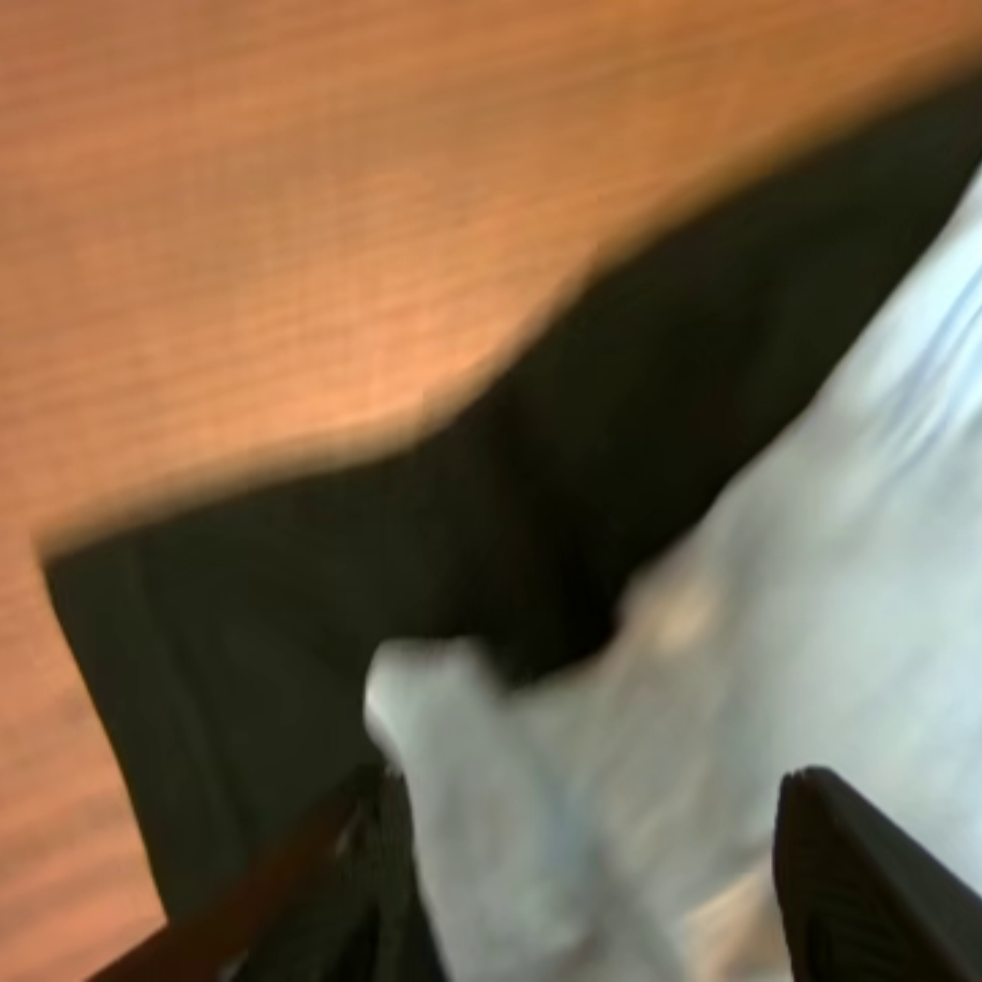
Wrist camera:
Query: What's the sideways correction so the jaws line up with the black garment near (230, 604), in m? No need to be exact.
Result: For the black garment near (230, 604): 0.06 metres left.
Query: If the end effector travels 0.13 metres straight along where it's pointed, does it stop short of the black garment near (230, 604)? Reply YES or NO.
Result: NO
